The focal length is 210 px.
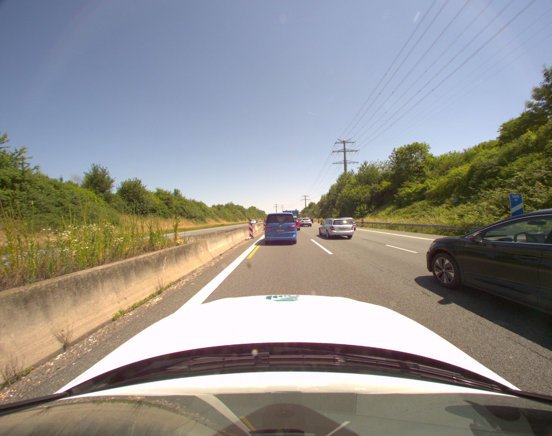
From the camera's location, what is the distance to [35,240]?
296 centimetres

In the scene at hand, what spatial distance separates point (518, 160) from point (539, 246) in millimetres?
20894

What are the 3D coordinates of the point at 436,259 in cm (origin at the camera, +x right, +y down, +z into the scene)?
(348, 94, 460)

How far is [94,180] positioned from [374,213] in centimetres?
4771

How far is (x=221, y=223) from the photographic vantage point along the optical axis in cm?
7912

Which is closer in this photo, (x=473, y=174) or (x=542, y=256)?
(x=542, y=256)

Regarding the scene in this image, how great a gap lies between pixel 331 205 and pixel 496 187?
55822 millimetres

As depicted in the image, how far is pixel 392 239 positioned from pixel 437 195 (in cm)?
1656

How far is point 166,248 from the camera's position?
509cm

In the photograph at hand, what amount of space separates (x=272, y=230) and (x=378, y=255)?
18.5 feet

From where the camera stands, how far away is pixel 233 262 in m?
7.26

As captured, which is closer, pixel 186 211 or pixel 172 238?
pixel 172 238

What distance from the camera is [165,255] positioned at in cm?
492

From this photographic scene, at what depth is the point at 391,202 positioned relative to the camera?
3768 cm

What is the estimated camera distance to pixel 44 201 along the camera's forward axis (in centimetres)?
2317

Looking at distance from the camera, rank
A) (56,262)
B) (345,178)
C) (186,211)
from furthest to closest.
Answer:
(345,178) → (186,211) → (56,262)

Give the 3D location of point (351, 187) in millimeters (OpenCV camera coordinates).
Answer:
(17828, -7154, 51337)

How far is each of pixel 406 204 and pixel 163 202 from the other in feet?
165

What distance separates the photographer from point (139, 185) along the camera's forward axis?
40.1 metres

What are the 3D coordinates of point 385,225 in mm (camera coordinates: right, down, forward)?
(13566, 1171, 26407)

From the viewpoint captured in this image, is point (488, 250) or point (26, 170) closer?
point (488, 250)

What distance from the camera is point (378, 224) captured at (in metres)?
28.2

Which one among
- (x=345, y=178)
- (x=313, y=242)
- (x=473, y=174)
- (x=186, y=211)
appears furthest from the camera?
(x=345, y=178)
